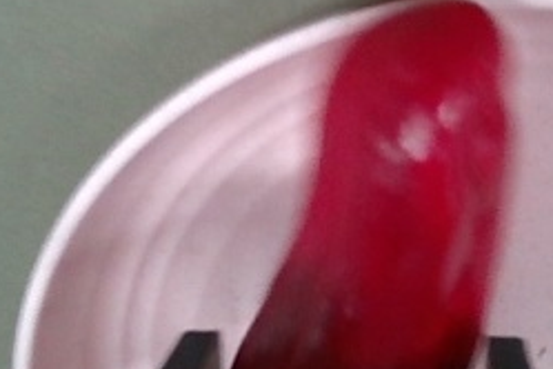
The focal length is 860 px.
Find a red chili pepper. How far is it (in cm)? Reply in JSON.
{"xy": [360, 343], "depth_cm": 13.1}
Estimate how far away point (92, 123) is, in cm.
17.4
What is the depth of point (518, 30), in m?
0.140
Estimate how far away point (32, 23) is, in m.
0.168
